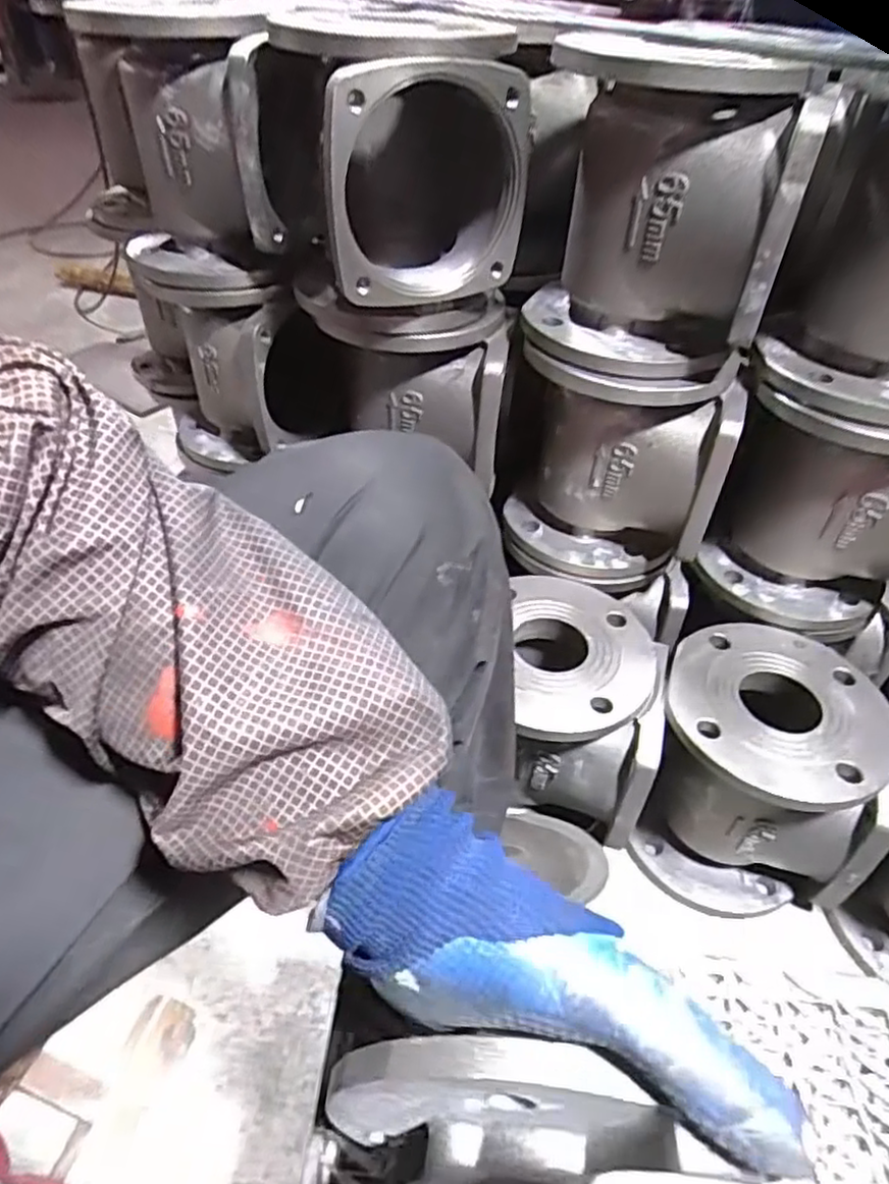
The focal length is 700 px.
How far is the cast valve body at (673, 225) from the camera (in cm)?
50.7
